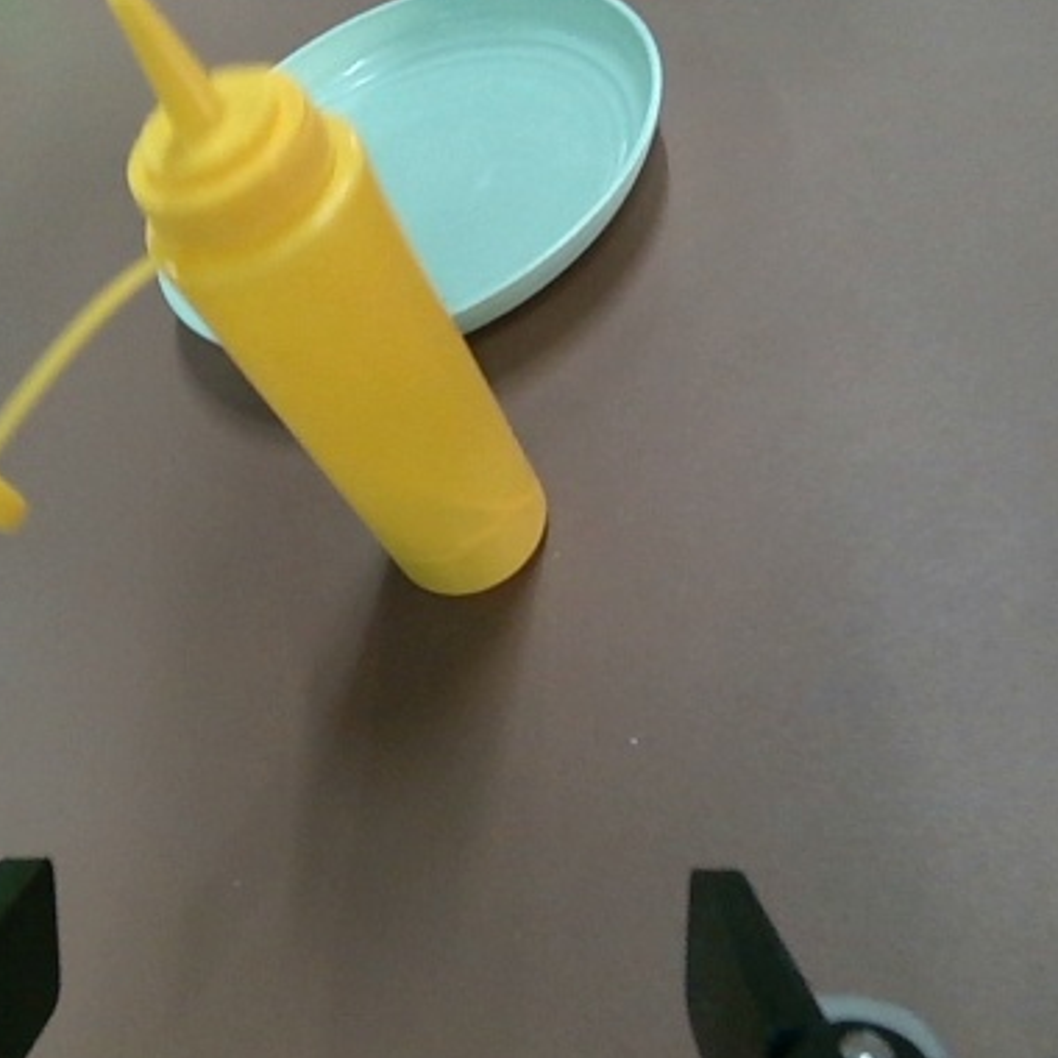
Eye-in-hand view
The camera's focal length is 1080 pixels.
Before the grasp: does the yellow bottle fit within a 9 cm grip aperture?
Yes
Tell me the distance from the camera to the mint-green plate. I need it in cm. Use a full sentence.
The mint-green plate appears at a camera distance of 41.8 cm.
Tell me how far into the scene the yellow bottle sits, measured from the camera. I need it in cm. Tell me briefly.
The yellow bottle is at a depth of 19.7 cm.
